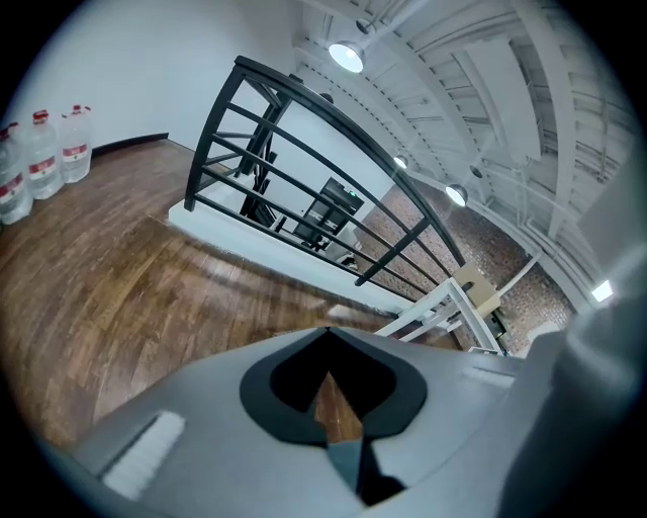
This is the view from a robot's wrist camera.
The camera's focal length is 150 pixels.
Query: Relative to the camera, is the spot at pixel (455, 343) farther off than the spot at pixel (430, 145)?
Result: No
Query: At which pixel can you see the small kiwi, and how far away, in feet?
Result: No small kiwi visible
Query: Give the pixel coordinates of a black railing.
Result: (304, 173)
Query: depth from camera for the spot at pixel (256, 159)
[feet]
Result: 2.1 ft
